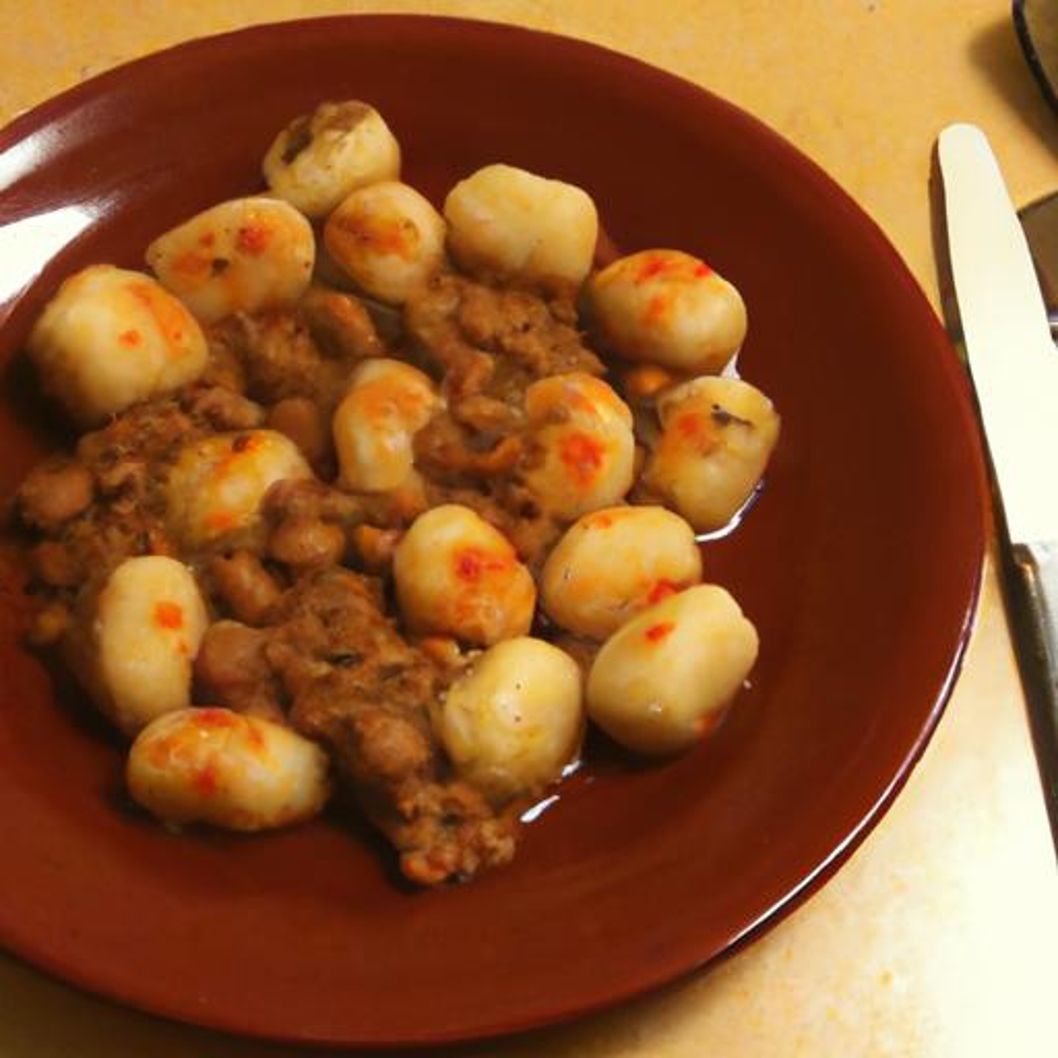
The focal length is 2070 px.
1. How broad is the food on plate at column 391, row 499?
about 19.7 centimetres
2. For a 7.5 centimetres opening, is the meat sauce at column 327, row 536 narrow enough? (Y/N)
N
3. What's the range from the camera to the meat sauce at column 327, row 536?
about 54.1 centimetres
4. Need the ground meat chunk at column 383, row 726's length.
about 8.4 centimetres
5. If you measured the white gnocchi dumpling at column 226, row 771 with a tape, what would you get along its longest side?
about 4.9 centimetres
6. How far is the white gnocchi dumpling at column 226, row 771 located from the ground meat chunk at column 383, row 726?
about 3.9 centimetres
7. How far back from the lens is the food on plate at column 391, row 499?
about 55.4 centimetres
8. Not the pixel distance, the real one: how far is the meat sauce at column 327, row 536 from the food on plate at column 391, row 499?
about 2.3 centimetres
